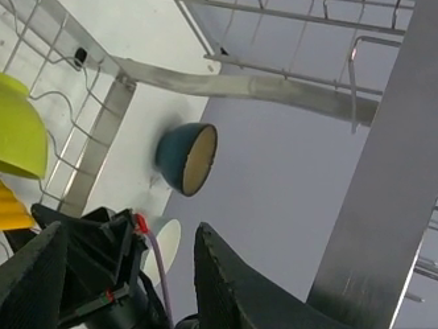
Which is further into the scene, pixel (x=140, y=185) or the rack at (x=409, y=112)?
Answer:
pixel (x=140, y=185)
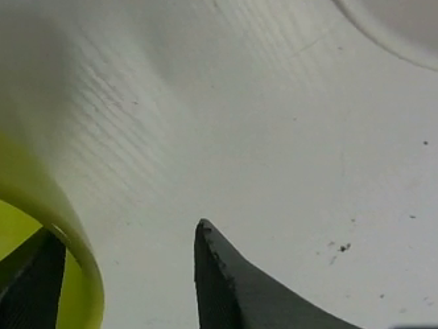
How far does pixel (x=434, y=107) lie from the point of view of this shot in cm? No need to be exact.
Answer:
roughly 21 centimetres
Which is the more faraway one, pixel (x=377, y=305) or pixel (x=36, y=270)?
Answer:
pixel (x=377, y=305)
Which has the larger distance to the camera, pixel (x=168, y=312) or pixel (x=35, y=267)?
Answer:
pixel (x=168, y=312)
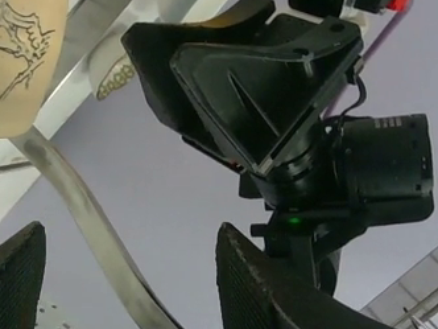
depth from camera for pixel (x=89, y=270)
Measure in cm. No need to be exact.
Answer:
roughly 82 centimetres
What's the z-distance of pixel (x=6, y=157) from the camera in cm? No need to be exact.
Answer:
roughly 65 centimetres
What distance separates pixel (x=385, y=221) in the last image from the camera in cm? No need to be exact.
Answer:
roughly 36 centimetres
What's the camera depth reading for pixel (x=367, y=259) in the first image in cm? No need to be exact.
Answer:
roughly 20 centimetres
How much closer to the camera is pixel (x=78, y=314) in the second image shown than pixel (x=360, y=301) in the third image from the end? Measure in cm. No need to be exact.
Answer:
4 centimetres
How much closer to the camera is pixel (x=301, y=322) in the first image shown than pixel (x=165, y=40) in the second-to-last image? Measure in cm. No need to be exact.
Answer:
8 centimetres
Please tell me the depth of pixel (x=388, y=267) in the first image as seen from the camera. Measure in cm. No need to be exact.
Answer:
roughly 19 centimetres
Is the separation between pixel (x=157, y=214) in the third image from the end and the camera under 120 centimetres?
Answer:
yep
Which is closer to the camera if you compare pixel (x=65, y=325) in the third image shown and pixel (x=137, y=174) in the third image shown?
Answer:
pixel (x=65, y=325) in the third image shown
